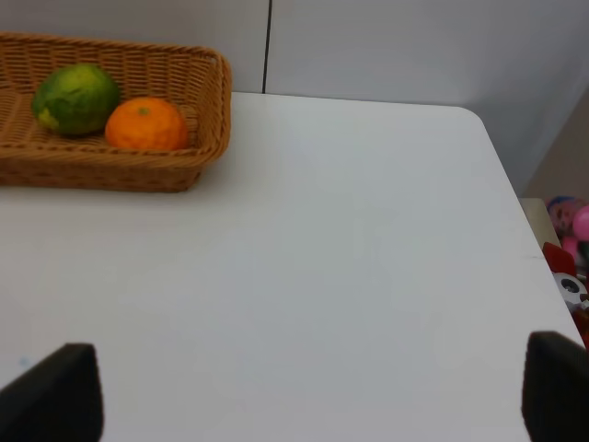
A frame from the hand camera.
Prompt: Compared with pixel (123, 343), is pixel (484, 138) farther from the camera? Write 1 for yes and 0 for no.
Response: 1

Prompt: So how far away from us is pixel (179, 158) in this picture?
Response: 48 cm.

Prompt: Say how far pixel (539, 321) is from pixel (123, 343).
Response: 35 cm.

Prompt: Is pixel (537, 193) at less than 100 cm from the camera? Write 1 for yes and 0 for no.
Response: 1

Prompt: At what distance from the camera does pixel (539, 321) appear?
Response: 48 cm.

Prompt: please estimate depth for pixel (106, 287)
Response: 46 cm.

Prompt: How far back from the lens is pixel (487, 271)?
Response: 52 cm.

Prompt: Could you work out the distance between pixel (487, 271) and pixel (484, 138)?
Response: 23 cm.

